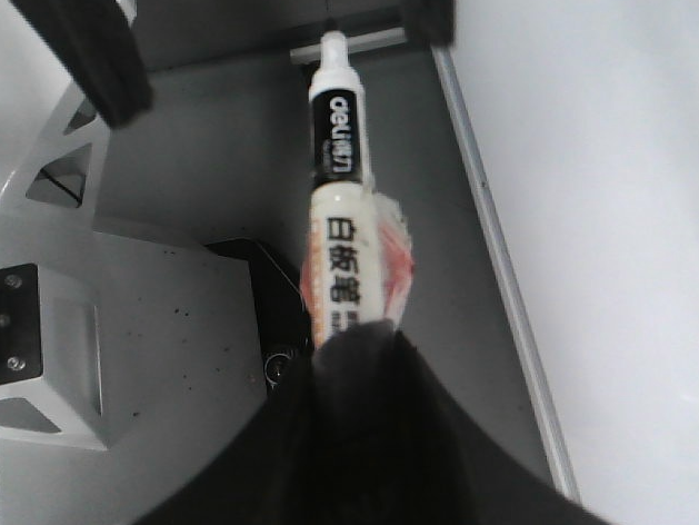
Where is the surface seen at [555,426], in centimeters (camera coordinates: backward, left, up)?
(-38.1, -14.1, -11.2)

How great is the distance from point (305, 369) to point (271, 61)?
1.298 metres

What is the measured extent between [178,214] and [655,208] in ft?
3.405

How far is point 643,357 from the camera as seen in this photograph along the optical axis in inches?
12.82

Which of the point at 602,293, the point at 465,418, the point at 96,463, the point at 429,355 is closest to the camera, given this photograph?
the point at 465,418

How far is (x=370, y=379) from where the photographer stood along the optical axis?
100mm

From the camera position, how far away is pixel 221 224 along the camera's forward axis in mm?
1186

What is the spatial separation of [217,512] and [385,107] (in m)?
1.255

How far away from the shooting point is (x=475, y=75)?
1.454 feet

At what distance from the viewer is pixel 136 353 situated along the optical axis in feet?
1.946

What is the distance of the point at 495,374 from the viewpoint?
1.072 m

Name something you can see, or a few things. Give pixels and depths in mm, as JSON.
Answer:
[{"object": "whiteboard", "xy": [596, 218], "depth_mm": 350}, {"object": "marker", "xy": [339, 206], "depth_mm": 122}]

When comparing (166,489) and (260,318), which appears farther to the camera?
(260,318)

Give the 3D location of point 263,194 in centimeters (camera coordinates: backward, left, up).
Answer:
(-120.4, 18.9, 15.1)

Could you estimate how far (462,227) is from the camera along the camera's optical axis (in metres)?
1.162

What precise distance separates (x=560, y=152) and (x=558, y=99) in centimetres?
3.6

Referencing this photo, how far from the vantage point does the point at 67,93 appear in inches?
17.11

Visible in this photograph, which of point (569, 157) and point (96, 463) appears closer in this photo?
point (569, 157)
